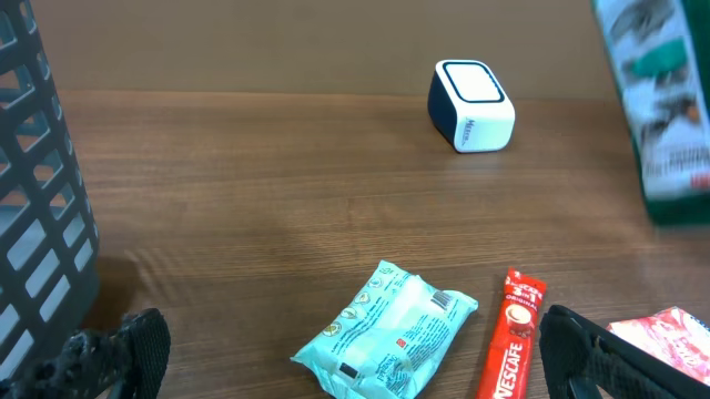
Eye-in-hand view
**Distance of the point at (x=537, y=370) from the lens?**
about 25.4 centimetres

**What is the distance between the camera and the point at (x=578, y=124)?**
about 60.3 centimetres

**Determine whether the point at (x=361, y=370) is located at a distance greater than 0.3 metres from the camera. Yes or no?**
no

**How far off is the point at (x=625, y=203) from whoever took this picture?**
about 43.3 centimetres

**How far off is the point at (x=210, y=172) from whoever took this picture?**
about 40.4 centimetres

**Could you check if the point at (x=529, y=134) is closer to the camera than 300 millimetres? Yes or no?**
no

